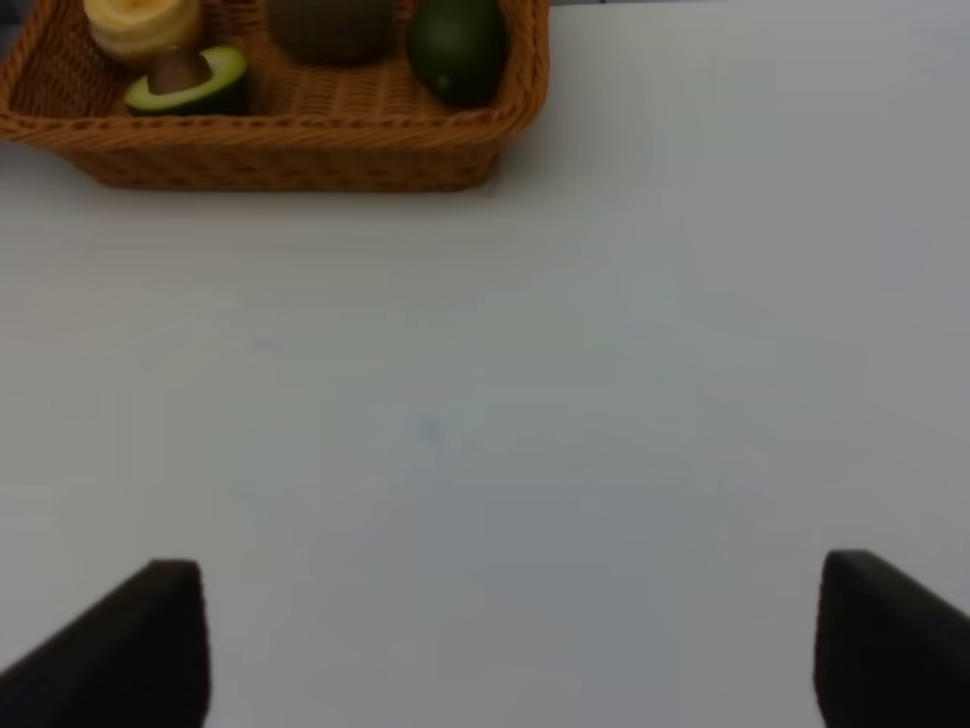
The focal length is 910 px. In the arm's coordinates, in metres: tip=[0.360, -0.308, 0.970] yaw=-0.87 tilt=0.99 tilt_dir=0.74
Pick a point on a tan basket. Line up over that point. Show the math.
Tan basket: pixel (275, 144)
Going straight down, the gripper lands: below the picture
Error right in the picture ≈ -0.116 m
Error up in the picture ≈ 0.306 m
Picture right, in the arm's axes = (cos(yaw), sin(yaw)) = (cos(-0.87), sin(-0.87)) = (0.645, -0.764)
Picture up, in the arm's axes = (-sin(yaw), cos(yaw)) = (0.764, 0.645)
Move = error right · picture right + error up · picture up = -0.116 · (0.645, -0.764) + 0.306 · (0.764, 0.645) = (0.159, 0.286) m
Goal = tip + move = (0.360, -0.308) + (0.159, 0.286) = (0.519, -0.022) m
Distance to move = √(0.159² + 0.286²) = 0.327 m
Lined up before moving (within 0.02 m)? 0.327 ≥ 0.02, so no
